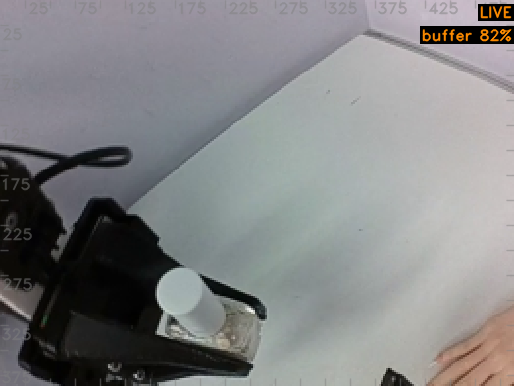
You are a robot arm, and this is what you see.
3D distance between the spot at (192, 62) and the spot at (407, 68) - 16 in
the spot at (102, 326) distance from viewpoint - 5 in
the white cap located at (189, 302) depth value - 5 in
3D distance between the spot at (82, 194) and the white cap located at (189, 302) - 22 in
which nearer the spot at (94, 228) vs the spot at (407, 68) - the spot at (94, 228)
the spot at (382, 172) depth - 20 in
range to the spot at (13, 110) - 18 in
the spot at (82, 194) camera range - 24 in
